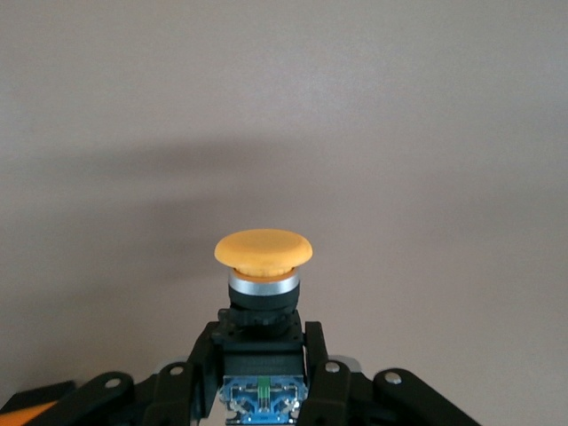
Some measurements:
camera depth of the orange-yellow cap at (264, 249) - 13 centimeters
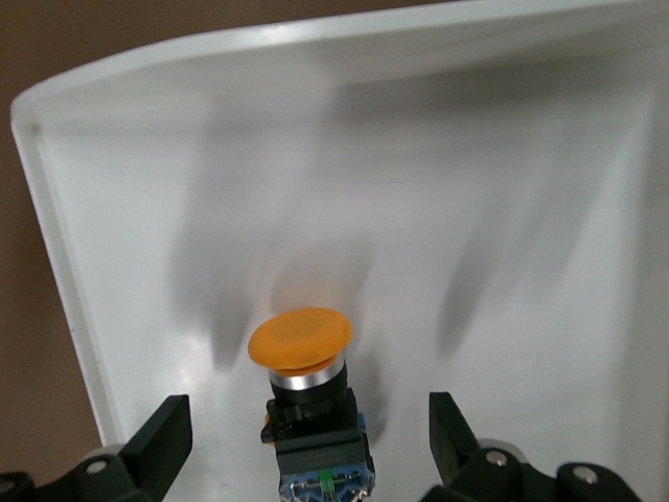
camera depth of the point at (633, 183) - 16 centimeters
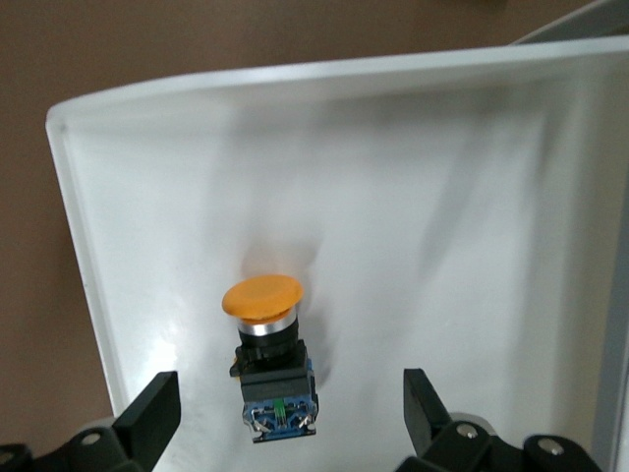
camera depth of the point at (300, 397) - 18 centimeters
